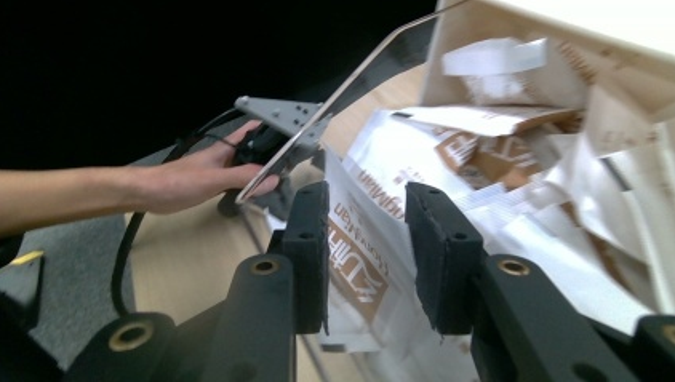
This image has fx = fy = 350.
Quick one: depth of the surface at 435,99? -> 157 mm.
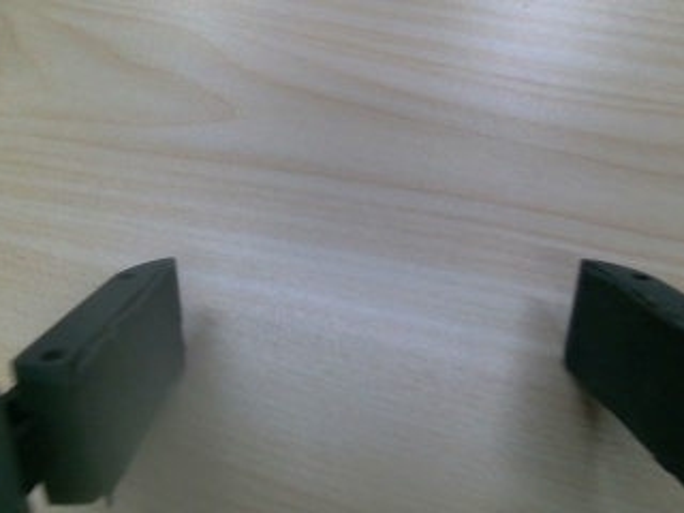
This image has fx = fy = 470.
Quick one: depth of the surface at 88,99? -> 132 mm.
